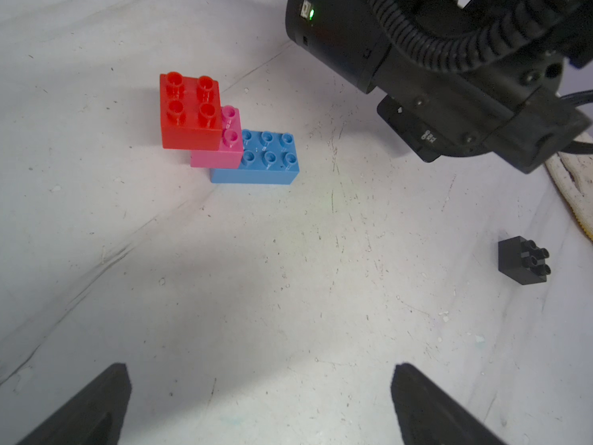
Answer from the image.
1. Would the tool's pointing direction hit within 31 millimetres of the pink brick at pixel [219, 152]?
No.
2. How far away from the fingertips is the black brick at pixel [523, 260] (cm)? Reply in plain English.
The distance separating the black brick at pixel [523, 260] from the fingertips is 28.2 centimetres.
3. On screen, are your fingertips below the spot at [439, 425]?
No.
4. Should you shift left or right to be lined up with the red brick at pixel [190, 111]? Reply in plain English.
Aligning the TCP with the red brick at pixel [190, 111] requires a shift to the left.
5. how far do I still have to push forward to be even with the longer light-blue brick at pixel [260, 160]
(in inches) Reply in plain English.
The forward distance from the fingertips along the gripper's pointing direction to the longer light-blue brick at pixel [260, 160] is 5.1 inches.
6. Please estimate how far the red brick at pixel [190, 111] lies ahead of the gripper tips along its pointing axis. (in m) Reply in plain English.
The forward offset of the red brick at pixel [190, 111] from the gripper's fingertips along the gripper's axis is 0.092 metres.
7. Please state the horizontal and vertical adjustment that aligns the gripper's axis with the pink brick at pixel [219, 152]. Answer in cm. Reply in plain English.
The alignment correction needed for the pink brick at pixel [219, 152] in the tool frame is 2.7 centimetres left and 5.2 centimetres up.
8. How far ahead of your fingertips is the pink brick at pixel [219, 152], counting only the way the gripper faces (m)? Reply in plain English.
Projected onto the approach axis, the distance from the fingertips to the pink brick at pixel [219, 152] comes to 0.103 metres.
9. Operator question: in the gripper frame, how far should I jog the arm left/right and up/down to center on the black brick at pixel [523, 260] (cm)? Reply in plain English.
The in-plane displacement from the gripper axis to the black brick at pixel [523, 260] amounts to 23.8 centimetres right and 4.9 centimetres down.
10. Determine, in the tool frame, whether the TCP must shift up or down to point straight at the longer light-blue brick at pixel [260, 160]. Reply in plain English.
To aim directly at the longer light-blue brick at pixel [260, 160], the end effector must shift, in its own frame, up.
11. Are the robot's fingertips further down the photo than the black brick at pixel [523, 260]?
Yes.
